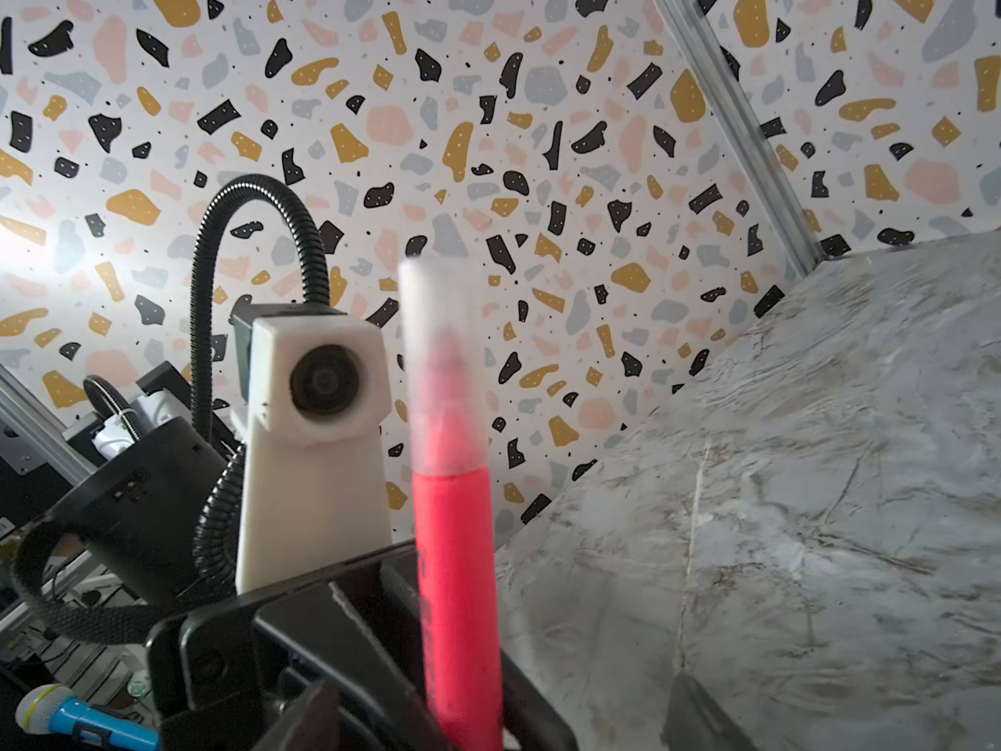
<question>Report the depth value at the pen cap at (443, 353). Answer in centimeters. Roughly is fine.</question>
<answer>~9 cm</answer>
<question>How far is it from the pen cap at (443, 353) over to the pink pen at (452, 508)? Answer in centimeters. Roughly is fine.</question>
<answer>~3 cm</answer>
